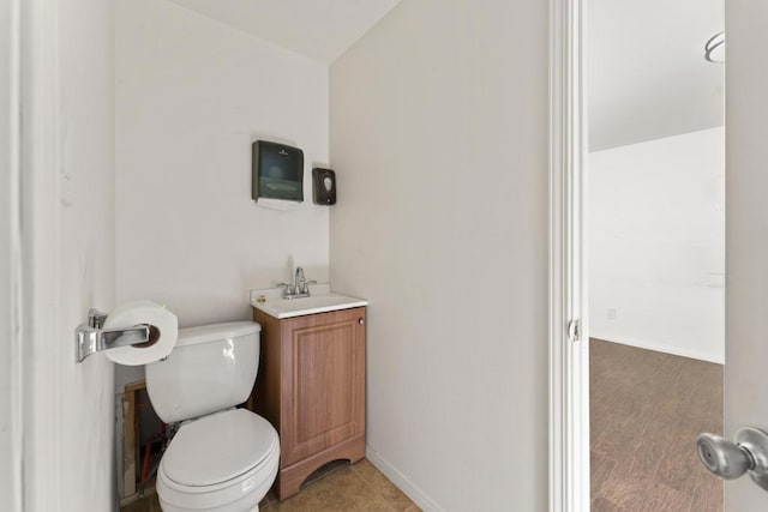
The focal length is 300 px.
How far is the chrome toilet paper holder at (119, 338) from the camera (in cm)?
47.1
